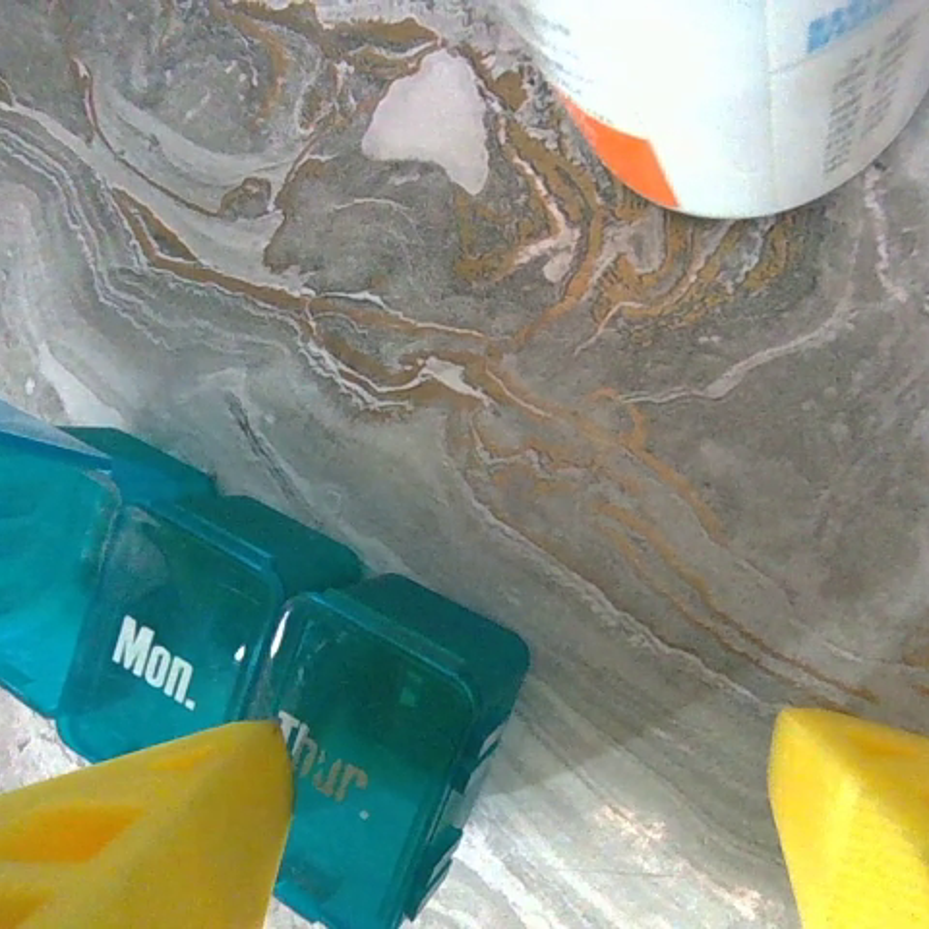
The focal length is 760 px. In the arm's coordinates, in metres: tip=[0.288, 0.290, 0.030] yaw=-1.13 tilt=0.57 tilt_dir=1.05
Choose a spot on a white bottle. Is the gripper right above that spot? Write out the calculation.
White bottle: pixel (726, 107)
Where the gripper would land: (563, 717)
Gap right in the picture: about 0.027 m
Gap up in the picture: about 0.065 m
Picture right, in the arm's axes = (cos(yaw), sin(yaw)) = (cos(-1.13), sin(-1.13)) = (0.427, -0.904)
Picture up, in the arm's axes = (-sin(yaw), cos(yaw)) = (0.904, 0.427)
Move = gap right * picture right + gap up * picture up = 0.027 * (0.427, -0.904) + 0.065 * (0.904, 0.427) = (0.070, 0.003) m
Target = tip + move = (0.288, 0.290) + (0.070, 0.003) = (0.358, 0.293) m
Distance to move = sqrt(0.070^2 + 0.003^2) = 0.070 m
Lined up (within 0.02 m)? 0.070 >= 0.02, so no
